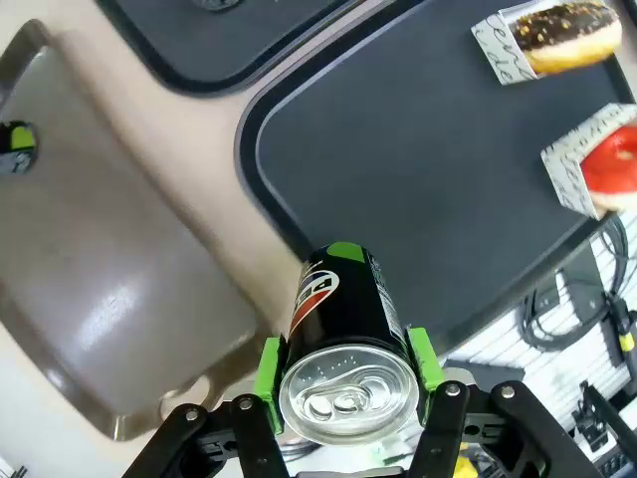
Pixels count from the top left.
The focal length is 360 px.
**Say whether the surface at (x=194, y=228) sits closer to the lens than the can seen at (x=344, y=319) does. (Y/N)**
N

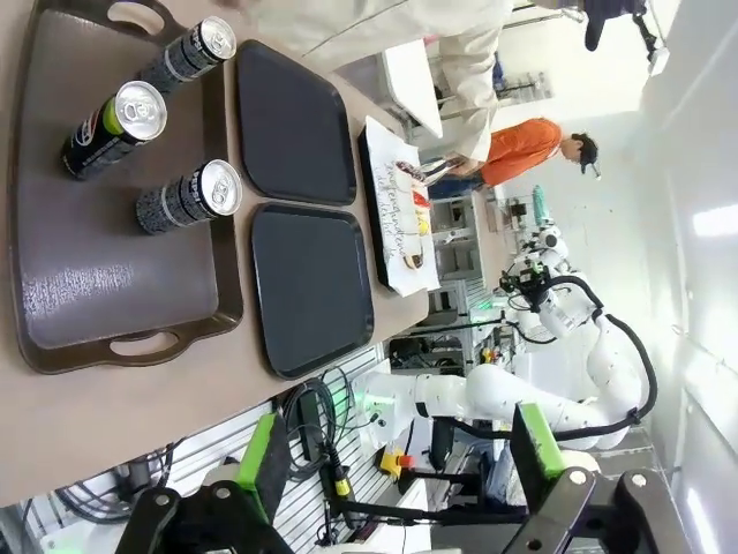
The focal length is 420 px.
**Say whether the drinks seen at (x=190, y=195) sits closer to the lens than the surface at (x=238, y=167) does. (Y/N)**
Y

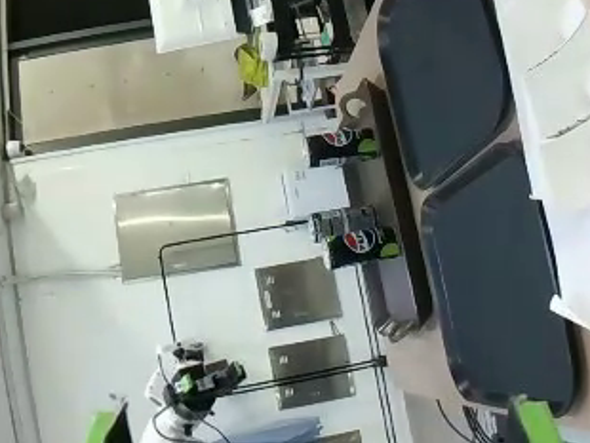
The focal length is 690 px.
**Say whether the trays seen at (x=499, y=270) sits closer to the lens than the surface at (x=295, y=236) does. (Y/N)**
Y

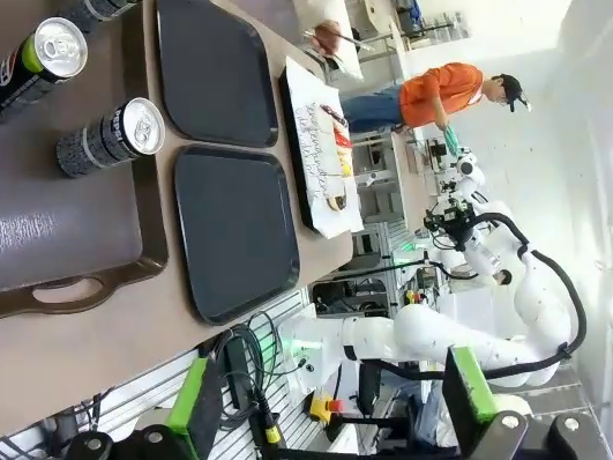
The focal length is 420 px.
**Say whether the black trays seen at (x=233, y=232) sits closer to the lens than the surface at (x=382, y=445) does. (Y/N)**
Y

